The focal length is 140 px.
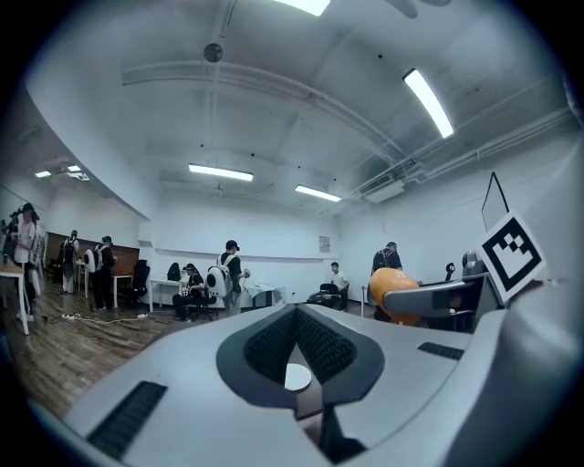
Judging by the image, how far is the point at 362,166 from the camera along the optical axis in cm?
314.8

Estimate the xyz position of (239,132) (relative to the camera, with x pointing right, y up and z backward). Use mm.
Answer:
(-1103, 2023, -2264)

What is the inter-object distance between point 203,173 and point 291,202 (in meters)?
2.835

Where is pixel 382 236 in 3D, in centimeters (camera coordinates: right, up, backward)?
(258.6, -6.1, -369.5)

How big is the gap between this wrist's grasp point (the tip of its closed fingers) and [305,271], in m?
4.613

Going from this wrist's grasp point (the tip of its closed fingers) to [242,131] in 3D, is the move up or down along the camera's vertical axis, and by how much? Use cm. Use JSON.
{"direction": "up", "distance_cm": 207.8}

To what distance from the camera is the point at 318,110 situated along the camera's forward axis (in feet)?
6.061

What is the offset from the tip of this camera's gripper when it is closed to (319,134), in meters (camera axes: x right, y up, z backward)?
(0.480, 2.052, -2.271)

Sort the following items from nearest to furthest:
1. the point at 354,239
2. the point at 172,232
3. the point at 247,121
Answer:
the point at 247,121, the point at 172,232, the point at 354,239

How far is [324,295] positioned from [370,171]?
3.455 meters

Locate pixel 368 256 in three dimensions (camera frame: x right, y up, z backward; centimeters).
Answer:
(231.0, -70.4, -406.2)

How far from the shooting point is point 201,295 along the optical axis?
2.591 meters

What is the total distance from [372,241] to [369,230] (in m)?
0.385

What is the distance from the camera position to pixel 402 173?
105.70 inches

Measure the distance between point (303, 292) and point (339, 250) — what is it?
6.956ft

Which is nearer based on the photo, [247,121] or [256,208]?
[247,121]

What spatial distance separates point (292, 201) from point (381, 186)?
276.9 centimetres

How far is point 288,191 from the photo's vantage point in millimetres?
4309

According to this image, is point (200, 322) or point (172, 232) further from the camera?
point (172, 232)

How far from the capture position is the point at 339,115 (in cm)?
190.9

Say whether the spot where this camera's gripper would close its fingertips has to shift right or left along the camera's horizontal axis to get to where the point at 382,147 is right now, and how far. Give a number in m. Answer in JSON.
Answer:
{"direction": "right", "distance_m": 1.886}

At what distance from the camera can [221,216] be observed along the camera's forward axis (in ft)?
12.429

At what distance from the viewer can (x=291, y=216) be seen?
4.707m

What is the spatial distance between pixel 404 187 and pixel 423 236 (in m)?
1.455

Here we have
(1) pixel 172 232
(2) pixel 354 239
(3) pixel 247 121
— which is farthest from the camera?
(2) pixel 354 239

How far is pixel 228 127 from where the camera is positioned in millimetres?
2104
